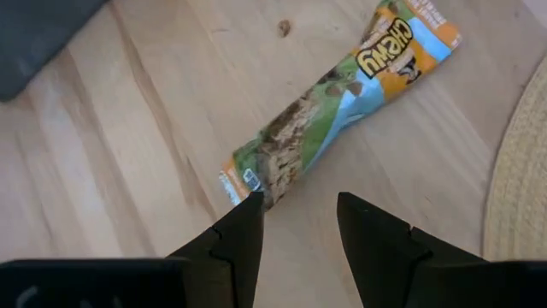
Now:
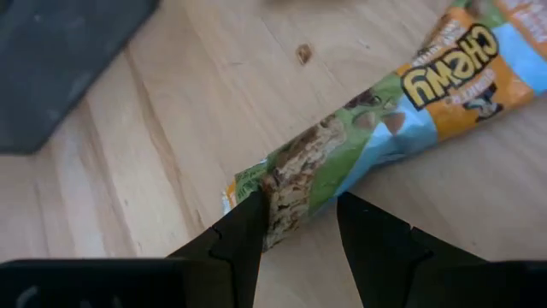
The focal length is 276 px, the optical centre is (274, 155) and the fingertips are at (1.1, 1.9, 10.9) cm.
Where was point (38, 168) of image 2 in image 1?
[16, 116]
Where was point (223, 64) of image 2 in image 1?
[212, 30]
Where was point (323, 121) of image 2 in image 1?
[303, 96]
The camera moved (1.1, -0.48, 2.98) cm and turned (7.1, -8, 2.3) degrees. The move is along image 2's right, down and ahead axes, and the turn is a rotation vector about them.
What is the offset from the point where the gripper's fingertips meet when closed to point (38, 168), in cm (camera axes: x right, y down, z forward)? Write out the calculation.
In image 1: (16, 116)
Lens distortion: small
With the camera's turn undone = (16, 116) rotated by (-7.1, 8, -2.3) degrees = (81, 161)
Parallax in x = 81 − 38 = 43 px
Pixels from centre = 81 − 274 = -193 px
Depth = (focal length × move right − pixels from centre × move ahead) ÷ parallax = (276 × 1.1 − (-193) × 2.98) ÷ 43 = (303.6 − (-575.14)) ÷ 43 = 878.74 ÷ 43 = 20.4 cm
Right of the camera ≈ -17.8 cm
Down from the camera ≈ 1.0 cm
Offset = (right, down, depth) − fingertips = (-17.8, 1.0, 20.4) − (1.1, 1.9, 10.9) = (-18.9, -0.9, 9.5) cm
If I closed now, would that point be between the fingertips? no
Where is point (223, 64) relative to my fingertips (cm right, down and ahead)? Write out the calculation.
In image 1: (212, 30)
Lens distortion: small
With the camera's turn undone = (212, 30) rotated by (-7.1, 8, -2.3) degrees = (249, 73)
Parallax in x = 249 − 223 = 26 px
Pixels from centre = 249 − 274 = -25 px
Depth = (focal length × move right − pixels from centre × move ahead) ÷ parallax = (276 × 1.1 − (-25) × 2.98) ÷ 26 = (303.6 − (-74.5)) ÷ 26 = 378.1 ÷ 26 = 14.5 cm
Right of the camera = (x − centre x) × depth ÷ focal length = (223 − 274) × 14.5 ÷ 276 = -2.7 cm
Down from the camera = (y − centre y) × depth ÷ focal length = (64 − 155) × 14.5 ÷ 276 = -4.8 cm
Offset = (right, down, depth) − fingertips = (-2.7, -4.8, 14.5) − (1.1, 1.9, 10.9) = (-3.8, -6.7, 3.6) cm
If I closed now, would that point be between the fingertips? no
